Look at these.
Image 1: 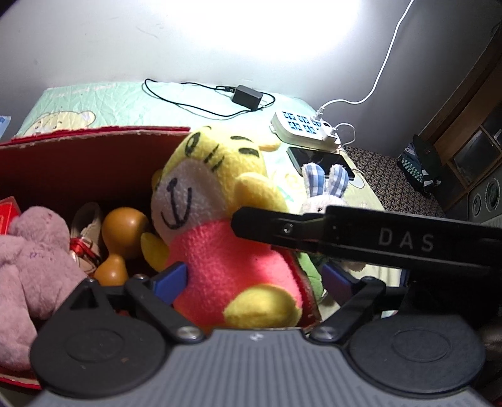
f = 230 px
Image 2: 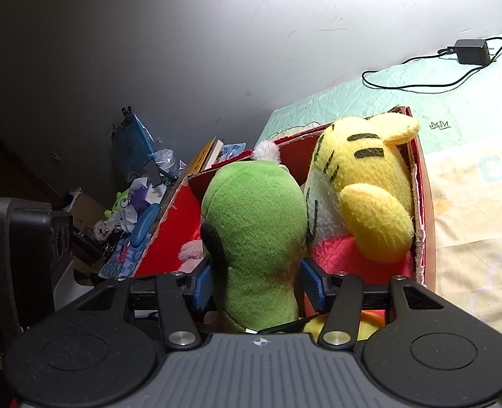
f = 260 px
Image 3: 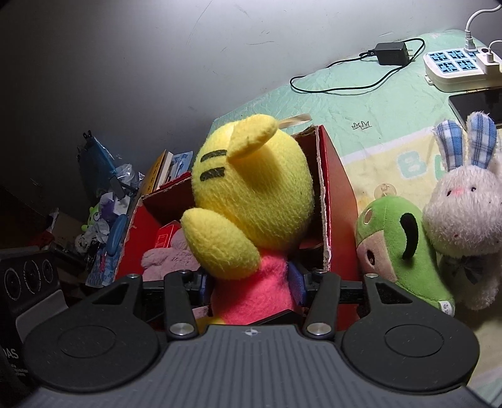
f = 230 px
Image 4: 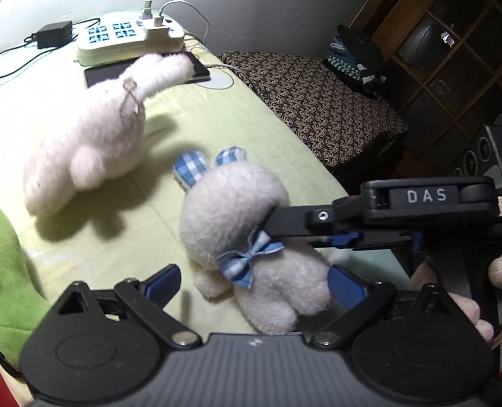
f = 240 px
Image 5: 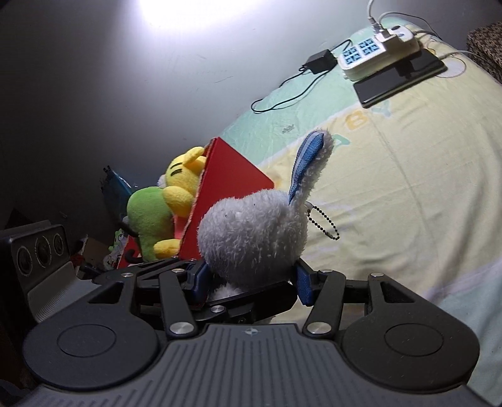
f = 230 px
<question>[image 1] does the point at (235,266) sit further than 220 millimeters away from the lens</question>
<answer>No.</answer>
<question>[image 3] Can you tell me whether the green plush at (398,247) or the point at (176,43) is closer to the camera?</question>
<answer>The green plush at (398,247).</answer>
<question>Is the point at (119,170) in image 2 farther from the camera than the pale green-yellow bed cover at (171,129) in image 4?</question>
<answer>Yes.</answer>
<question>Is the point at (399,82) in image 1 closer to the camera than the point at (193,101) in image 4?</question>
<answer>No.</answer>
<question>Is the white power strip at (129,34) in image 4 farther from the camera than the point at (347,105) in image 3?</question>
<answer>No.</answer>
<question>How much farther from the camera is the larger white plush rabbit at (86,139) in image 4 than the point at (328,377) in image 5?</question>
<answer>89 millimeters.</answer>
